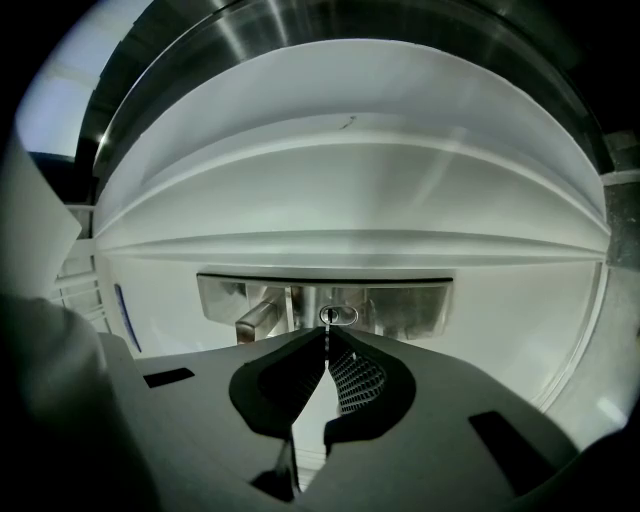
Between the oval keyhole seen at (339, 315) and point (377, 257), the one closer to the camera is point (377, 257).
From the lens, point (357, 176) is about 0.103 m away.
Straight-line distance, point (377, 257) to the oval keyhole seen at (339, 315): 0.076 m.
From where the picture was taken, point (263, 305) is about 0.155 m away.
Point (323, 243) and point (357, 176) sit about 0.059 m from each other.
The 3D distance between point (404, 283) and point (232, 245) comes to 0.176 m.
